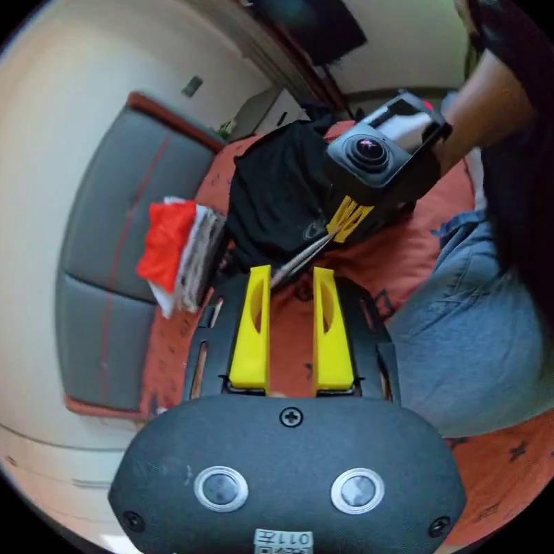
Prompt: Check whether the distance from the camera to the spot at (x=156, y=128) exceeds 48 centimetres.
Response: Yep.

Prompt: What depth does the camera see the spot at (x=122, y=310) at? Reply in plain English.
Response: Around 89.1 centimetres.

Prompt: depth of the spot at (x=442, y=299)
Reply in plain English.
Response: About 17.6 centimetres.

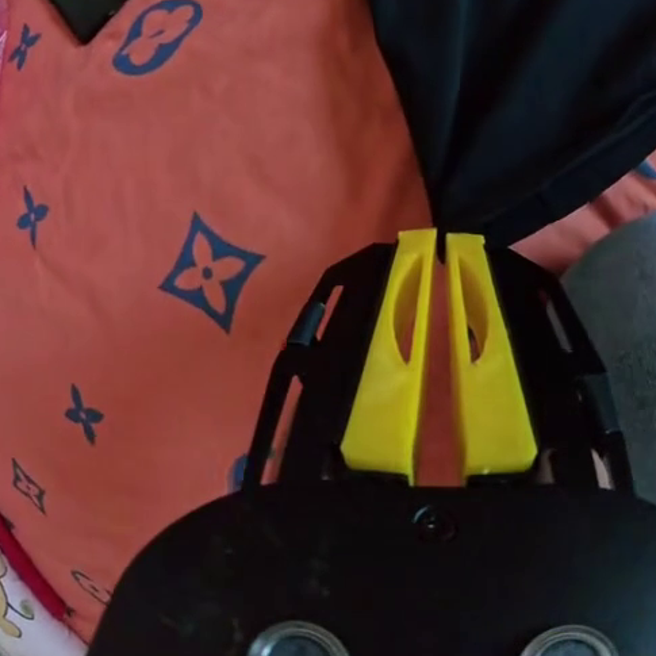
Prompt: Check whether the distance from the camera to the spot at (x=106, y=405) exceeds 48 centimetres.
Response: Nope.

Prompt: What depth does the camera see the spot at (x=192, y=183) at? Reply in plain English.
Response: Around 22.1 centimetres.

Prompt: depth of the spot at (x=317, y=19)
Reply in plain English.
Response: About 18.0 centimetres.

